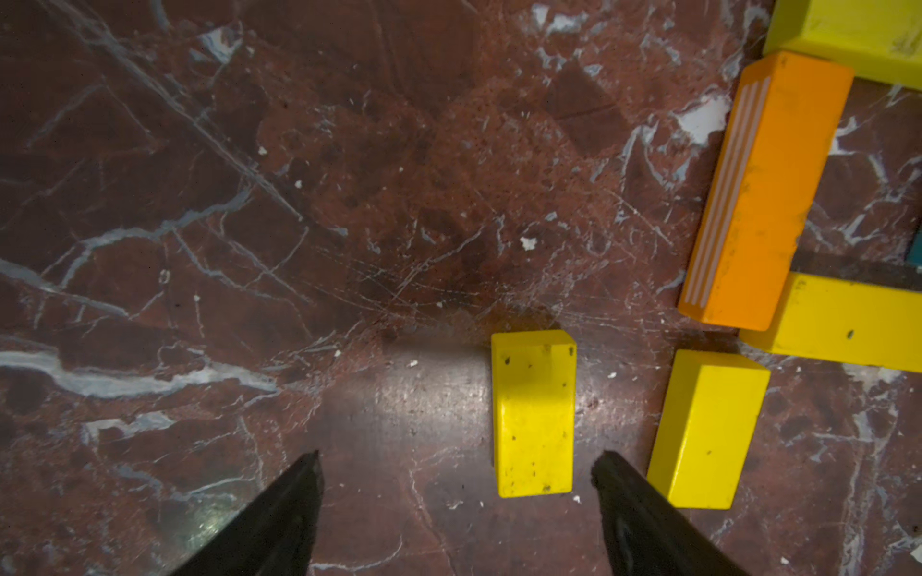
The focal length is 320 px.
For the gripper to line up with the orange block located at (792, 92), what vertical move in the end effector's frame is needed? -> I'd say 9.4 cm up.
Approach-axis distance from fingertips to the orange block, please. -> 6.0 cm more.
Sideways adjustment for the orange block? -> From here, 11.1 cm right.
